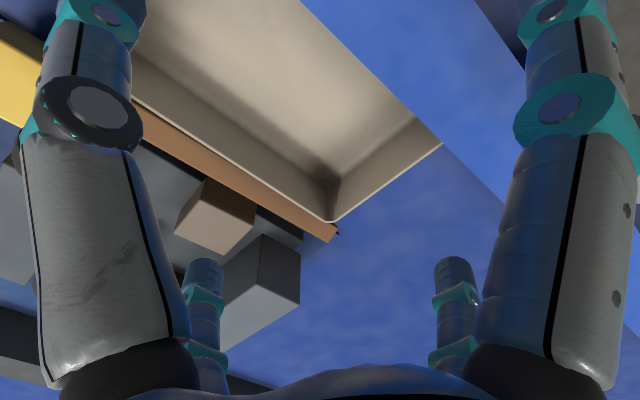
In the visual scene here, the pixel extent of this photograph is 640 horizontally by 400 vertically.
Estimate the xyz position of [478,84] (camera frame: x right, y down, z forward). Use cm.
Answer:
(9.3, -6.7, 22.0)

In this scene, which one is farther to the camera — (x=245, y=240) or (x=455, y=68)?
(x=245, y=240)

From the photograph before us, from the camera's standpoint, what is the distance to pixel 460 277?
14.4cm

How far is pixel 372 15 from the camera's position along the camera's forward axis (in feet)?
0.635

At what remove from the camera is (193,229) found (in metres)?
0.314

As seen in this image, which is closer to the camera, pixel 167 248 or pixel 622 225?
pixel 622 225

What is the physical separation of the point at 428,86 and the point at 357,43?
0.050 metres

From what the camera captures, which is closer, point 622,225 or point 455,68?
point 622,225

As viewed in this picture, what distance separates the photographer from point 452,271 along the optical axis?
147mm

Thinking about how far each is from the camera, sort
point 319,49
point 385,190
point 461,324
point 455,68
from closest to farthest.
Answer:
1. point 461,324
2. point 455,68
3. point 319,49
4. point 385,190

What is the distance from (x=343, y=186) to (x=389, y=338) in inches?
12.67

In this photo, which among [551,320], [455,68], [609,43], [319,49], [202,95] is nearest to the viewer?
[551,320]

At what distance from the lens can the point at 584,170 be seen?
0.167 ft

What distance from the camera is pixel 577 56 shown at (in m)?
0.063

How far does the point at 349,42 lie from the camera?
20.2 cm

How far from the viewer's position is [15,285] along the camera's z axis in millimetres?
436

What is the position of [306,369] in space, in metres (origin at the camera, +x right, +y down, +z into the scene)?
(-0.022, 0.278, 0.619)

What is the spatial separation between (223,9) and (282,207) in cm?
14.8

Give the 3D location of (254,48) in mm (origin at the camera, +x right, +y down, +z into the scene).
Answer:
(-45, -104, 260)

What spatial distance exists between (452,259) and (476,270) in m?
0.324

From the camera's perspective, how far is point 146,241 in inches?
2.08

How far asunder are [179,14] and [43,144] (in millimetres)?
227

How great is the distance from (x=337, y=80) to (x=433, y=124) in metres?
0.081
